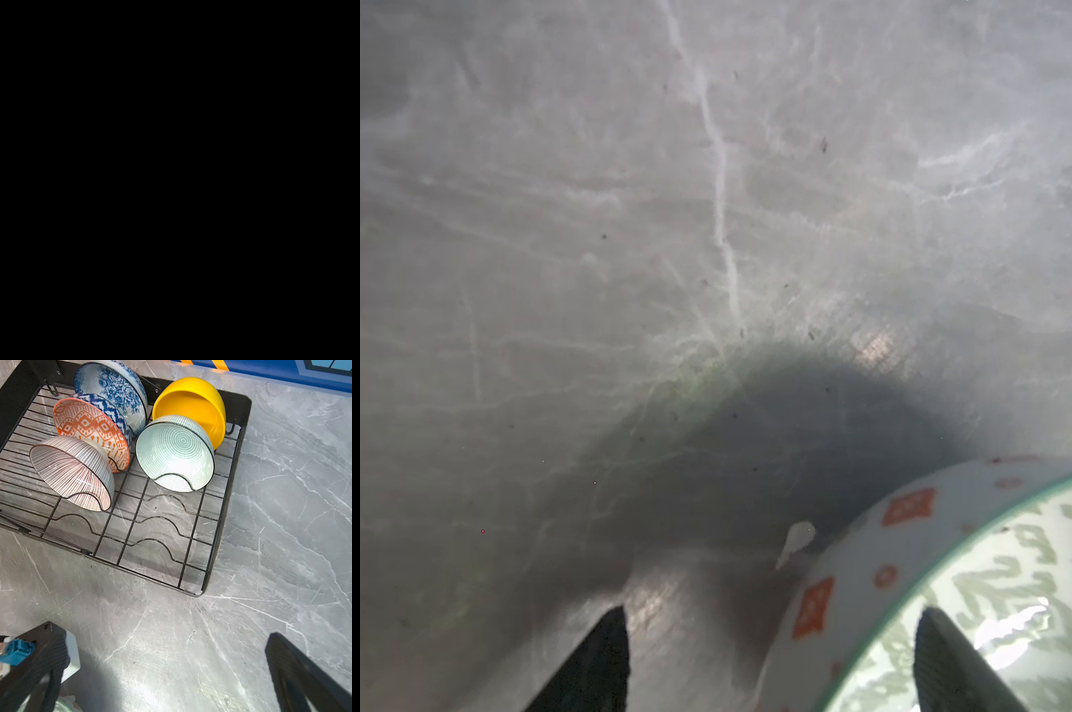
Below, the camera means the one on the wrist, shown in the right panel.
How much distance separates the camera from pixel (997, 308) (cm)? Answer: 12.2cm.
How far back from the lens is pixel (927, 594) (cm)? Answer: 11.8cm.
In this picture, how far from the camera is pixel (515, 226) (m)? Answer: 0.097m.
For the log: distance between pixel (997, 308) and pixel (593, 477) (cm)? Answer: 11.0cm.
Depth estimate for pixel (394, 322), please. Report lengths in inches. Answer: 3.8in.
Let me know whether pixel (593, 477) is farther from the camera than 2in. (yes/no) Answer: Yes.
